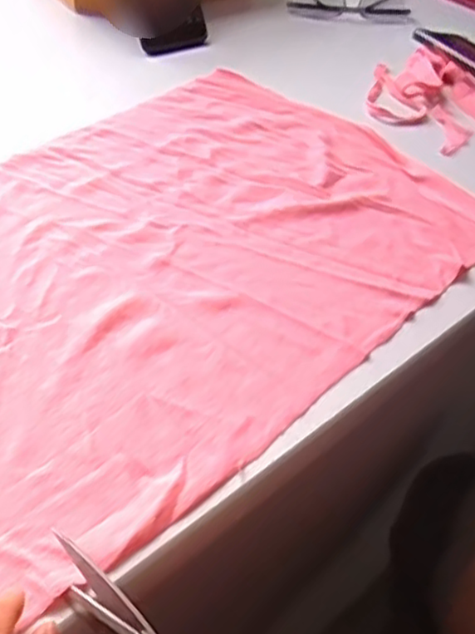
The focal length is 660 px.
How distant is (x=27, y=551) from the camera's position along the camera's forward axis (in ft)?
0.93

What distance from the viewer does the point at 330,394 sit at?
371 millimetres

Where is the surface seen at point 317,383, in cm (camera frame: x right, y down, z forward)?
(4.5, 3.7, 37.3)

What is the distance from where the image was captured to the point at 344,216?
0.48 m

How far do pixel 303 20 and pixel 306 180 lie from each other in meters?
0.35

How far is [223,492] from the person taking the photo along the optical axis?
31.9cm

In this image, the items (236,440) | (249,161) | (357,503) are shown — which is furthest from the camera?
(357,503)

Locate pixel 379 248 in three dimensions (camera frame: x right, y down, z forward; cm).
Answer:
(9.8, -4.7, 46.6)

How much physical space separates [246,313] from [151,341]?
6.2 cm

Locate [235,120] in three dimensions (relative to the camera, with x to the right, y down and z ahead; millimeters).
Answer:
(-2, -164, 561)

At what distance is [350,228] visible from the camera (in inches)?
18.77

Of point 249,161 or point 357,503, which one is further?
point 357,503

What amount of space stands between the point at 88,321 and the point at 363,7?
0.57 metres

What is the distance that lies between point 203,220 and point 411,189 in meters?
0.17

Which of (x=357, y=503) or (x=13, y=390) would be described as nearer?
(x=13, y=390)

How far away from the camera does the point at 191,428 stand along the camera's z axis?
1.116 feet

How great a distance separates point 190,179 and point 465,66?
315 millimetres

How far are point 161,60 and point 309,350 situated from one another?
37.8 cm

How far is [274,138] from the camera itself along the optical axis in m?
0.55

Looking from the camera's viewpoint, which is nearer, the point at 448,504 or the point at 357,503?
the point at 448,504

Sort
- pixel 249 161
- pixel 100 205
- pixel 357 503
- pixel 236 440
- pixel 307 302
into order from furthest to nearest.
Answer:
pixel 357 503 → pixel 249 161 → pixel 100 205 → pixel 307 302 → pixel 236 440

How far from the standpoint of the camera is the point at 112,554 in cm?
28.6

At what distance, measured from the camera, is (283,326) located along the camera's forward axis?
1.320 ft
